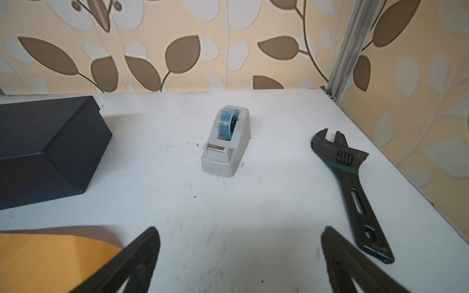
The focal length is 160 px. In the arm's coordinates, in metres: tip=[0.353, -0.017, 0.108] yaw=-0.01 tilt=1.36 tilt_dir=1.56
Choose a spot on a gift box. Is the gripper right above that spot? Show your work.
Gift box: at (48, 147)
Going straight down, the gripper lands at: (239, 288)
Error right in the image ≈ -0.214 m
Error up in the image ≈ 0.097 m
Image right, in the arm's axes = (cos(yaw), sin(yaw)) = (cos(-0.01), sin(-0.01)) = (1.000, -0.010)
Image up, in the arm's axes = (-sin(yaw), cos(yaw)) = (0.010, 1.000)
Move = error right · image right + error up · image up = -0.214 · (1.000, -0.010) + 0.097 · (0.010, 1.000) = (-0.213, 0.099) m
New position = tip + move = (0.353, -0.017) + (-0.213, 0.099) = (0.140, 0.082) m
Length of the move = √((-0.213)² + 0.099²) = 0.235 m
Lined up (within 0.02 m)? 0.235 ≥ 0.02, so no
